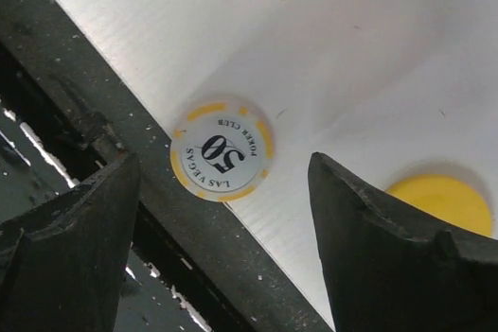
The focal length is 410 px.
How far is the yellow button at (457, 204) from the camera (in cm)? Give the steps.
Actual span ≈ 3.9 cm
Edges: (407, 179), (491, 221)
Apparent span = √((491 - 407)² + (221 - 179)²) = 94 px
Depth = focal length · actual span / apparent span = 410 · 3.9 / 94 = 17.0 cm
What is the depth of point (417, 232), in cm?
7.9
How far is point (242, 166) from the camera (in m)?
0.164
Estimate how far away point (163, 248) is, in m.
0.186
